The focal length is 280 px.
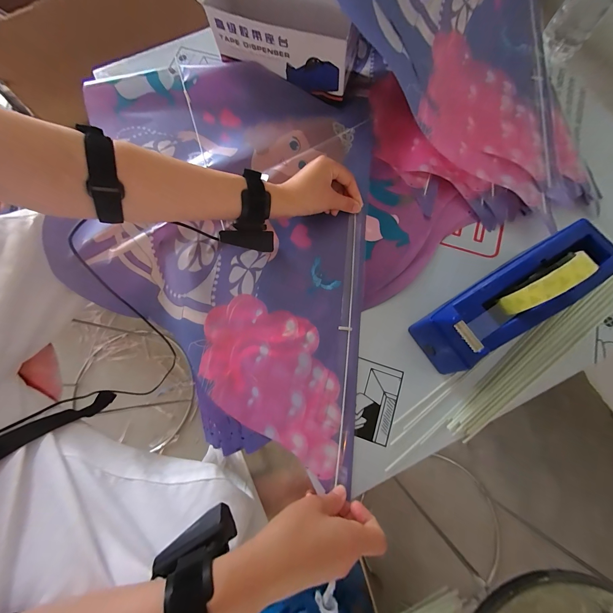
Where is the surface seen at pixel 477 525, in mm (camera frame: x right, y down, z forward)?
(385, 493, 621)

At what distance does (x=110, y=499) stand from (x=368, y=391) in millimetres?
313

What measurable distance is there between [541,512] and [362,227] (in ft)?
2.969

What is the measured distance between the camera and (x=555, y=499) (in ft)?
2.435

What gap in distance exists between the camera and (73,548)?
260mm

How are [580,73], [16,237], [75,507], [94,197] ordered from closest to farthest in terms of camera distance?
[94,197] < [75,507] < [16,237] < [580,73]

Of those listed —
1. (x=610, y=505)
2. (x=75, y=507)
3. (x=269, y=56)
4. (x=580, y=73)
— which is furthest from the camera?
(x=610, y=505)

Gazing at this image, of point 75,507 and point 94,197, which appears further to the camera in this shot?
point 75,507

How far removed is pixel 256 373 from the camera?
35.6 cm

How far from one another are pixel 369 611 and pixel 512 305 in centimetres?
90.5

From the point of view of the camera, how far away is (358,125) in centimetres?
44.5

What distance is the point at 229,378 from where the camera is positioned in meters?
0.354

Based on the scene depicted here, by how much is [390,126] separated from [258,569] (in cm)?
57.1

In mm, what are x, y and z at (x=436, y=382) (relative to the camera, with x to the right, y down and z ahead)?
(163, 96, 346)

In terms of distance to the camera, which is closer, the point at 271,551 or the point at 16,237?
the point at 271,551

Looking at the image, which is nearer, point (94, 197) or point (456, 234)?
point (94, 197)

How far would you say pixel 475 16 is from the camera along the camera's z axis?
0.416 m

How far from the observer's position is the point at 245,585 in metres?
0.214

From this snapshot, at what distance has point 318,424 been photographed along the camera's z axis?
0.338 metres

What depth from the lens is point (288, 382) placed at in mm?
353

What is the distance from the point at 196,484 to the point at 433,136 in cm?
55.5

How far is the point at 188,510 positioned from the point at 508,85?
0.729 meters

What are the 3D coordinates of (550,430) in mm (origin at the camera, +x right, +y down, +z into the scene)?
(718, 364, 813)
